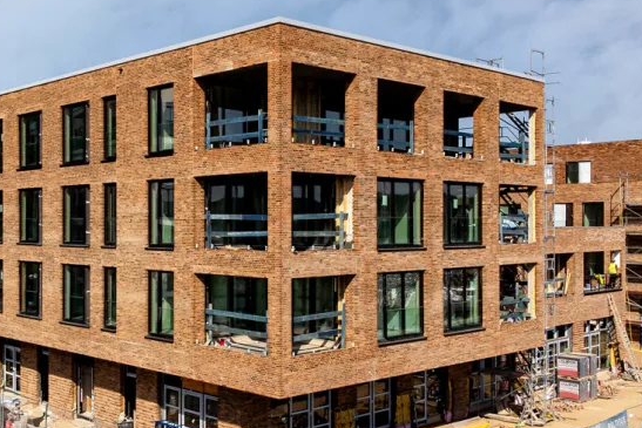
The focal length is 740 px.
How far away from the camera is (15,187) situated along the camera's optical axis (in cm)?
3074

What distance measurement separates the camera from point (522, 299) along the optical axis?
3077 centimetres

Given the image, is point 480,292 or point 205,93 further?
point 480,292

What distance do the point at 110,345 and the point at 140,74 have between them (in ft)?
31.8

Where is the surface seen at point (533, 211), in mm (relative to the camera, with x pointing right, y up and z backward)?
(8787, 64, -31800)

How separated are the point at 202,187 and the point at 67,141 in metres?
8.43

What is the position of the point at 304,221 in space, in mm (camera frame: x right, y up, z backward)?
(-530, -226, -23253)

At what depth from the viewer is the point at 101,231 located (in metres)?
27.0

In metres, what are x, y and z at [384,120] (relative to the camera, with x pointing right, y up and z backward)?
(2.29, 3.44, -27.78)

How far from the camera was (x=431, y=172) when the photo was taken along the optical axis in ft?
86.5

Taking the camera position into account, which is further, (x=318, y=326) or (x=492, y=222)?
(x=492, y=222)

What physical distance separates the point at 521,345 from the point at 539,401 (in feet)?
12.3

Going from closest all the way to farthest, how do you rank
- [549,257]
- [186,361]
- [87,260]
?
[186,361]
[87,260]
[549,257]

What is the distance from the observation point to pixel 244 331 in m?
22.0

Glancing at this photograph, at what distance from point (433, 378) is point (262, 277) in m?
11.8

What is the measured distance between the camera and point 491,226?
2895 centimetres

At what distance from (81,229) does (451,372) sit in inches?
623

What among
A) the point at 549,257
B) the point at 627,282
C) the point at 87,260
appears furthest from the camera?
the point at 627,282

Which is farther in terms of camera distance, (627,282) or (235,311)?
(627,282)

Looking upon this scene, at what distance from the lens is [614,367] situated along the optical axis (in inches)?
1640

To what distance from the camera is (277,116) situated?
69.4 feet

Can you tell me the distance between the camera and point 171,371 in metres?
23.5

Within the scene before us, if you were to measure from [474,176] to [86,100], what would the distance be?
1483cm
